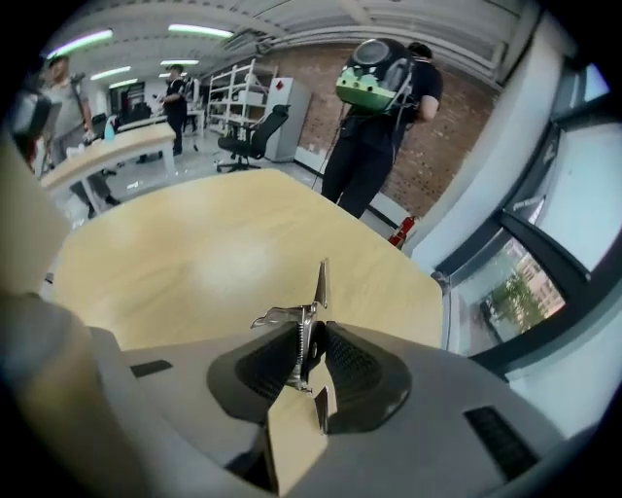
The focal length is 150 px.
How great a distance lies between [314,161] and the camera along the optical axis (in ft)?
8.80

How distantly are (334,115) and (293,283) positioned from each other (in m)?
2.98

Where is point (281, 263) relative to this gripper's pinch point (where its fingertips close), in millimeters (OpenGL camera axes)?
(-41, 30, -115)

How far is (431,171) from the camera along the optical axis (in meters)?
1.60

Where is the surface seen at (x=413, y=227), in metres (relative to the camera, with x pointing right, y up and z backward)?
(1.477, 0.305, -1.887)

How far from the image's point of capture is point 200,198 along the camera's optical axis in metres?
0.26

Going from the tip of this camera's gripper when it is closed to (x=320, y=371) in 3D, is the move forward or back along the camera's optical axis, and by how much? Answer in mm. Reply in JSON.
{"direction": "forward", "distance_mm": 31}

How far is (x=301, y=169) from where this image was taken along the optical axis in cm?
274.0

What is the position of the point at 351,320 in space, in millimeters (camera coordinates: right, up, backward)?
(55, -102, -191)

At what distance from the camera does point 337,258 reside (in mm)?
266

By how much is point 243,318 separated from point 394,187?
2.54 metres

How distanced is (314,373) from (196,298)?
0.534 feet

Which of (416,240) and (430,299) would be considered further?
(416,240)

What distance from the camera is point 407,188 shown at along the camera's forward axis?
1.91 meters

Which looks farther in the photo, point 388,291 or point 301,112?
point 301,112

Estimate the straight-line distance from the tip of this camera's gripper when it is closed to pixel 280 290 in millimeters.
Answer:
92

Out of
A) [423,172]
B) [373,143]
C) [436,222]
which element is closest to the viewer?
[373,143]

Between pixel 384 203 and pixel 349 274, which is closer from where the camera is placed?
pixel 349 274

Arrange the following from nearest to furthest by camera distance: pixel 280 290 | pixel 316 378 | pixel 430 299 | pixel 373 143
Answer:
pixel 316 378 → pixel 280 290 → pixel 430 299 → pixel 373 143

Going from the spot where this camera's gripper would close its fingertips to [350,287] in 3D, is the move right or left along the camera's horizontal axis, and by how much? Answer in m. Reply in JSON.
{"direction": "right", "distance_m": 0.069}

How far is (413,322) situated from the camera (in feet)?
0.71

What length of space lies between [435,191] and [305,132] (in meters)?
2.53

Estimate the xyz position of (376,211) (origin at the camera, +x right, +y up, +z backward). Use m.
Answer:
(1.098, 0.623, -2.353)

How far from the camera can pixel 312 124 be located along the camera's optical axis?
2299 millimetres

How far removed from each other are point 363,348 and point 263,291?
0.489 feet

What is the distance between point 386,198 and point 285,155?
6.965ft

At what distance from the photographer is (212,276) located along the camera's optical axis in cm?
17.1
